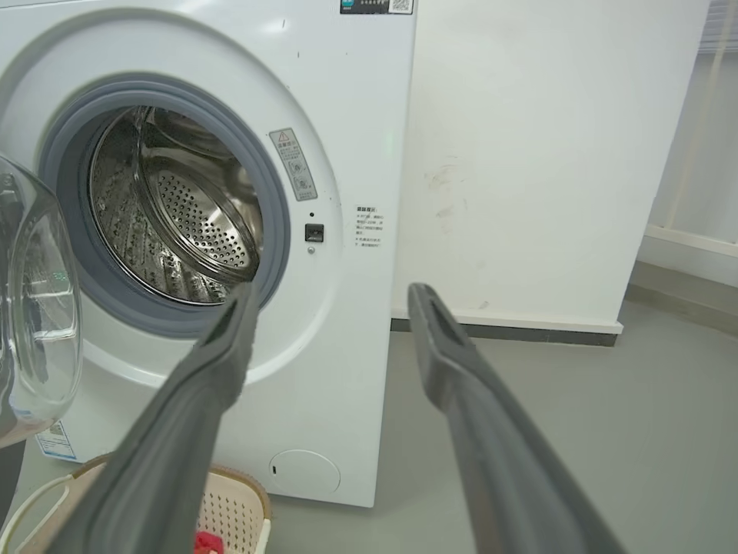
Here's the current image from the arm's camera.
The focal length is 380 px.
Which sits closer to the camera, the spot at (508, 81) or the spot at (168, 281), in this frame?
the spot at (168, 281)
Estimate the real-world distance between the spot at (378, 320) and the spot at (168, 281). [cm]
51.0 cm
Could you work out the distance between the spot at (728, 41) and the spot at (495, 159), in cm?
92.8 cm
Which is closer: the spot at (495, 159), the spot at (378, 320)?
the spot at (378, 320)
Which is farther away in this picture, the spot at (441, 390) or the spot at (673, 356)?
the spot at (673, 356)
